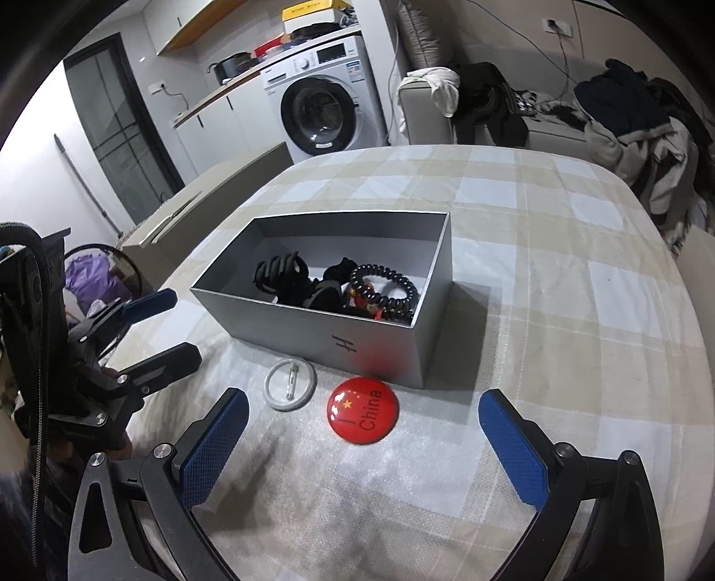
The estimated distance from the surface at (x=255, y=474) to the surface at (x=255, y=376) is 7.7 cm.
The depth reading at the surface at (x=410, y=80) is 79.1 cm.
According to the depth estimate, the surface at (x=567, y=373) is 13.9 cm from the camera.
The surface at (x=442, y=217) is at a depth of 16.9 cm.
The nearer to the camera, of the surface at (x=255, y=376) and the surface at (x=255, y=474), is the surface at (x=255, y=474).
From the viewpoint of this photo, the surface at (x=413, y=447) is 14.0 cm away.
